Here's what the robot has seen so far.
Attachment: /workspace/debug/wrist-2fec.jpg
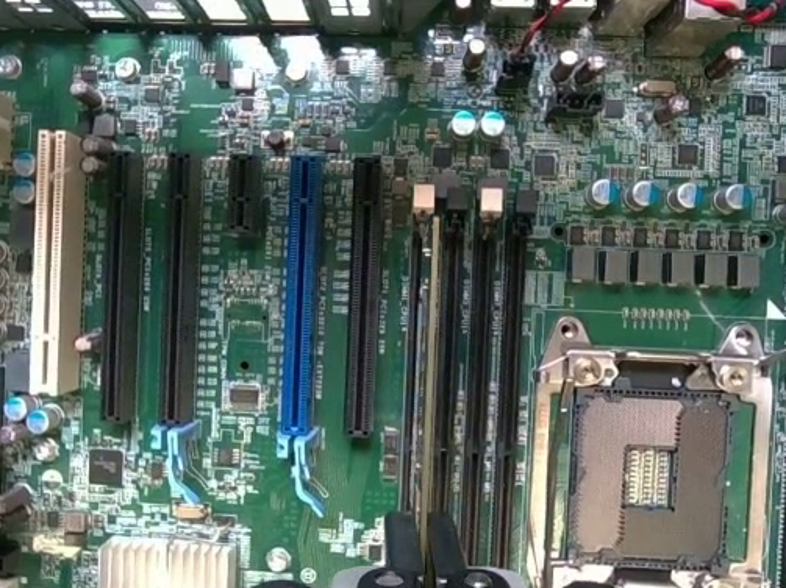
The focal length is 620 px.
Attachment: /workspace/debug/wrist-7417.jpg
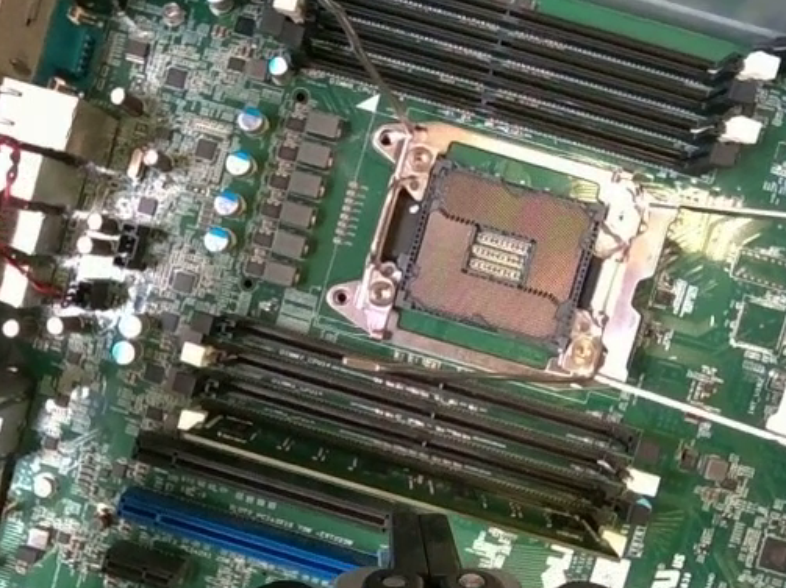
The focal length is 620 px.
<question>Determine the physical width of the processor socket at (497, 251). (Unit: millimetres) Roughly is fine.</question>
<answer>58</answer>
